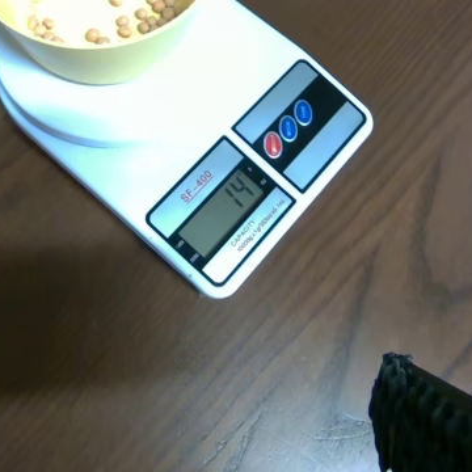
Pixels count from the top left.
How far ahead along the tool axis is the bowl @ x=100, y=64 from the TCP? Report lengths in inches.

about 6 inches

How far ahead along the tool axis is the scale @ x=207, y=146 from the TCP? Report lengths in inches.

about 7 inches

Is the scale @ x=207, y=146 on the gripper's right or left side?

right

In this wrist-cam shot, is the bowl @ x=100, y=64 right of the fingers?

nope

